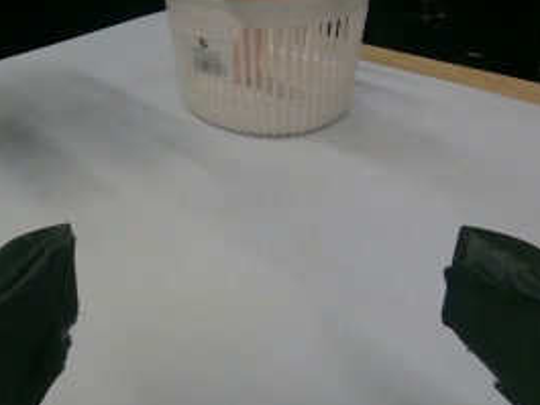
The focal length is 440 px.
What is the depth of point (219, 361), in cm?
19.3
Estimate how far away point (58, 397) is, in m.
0.184
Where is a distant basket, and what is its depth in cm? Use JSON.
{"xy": [274, 66], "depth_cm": 30.3}
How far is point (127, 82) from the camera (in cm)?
44.8
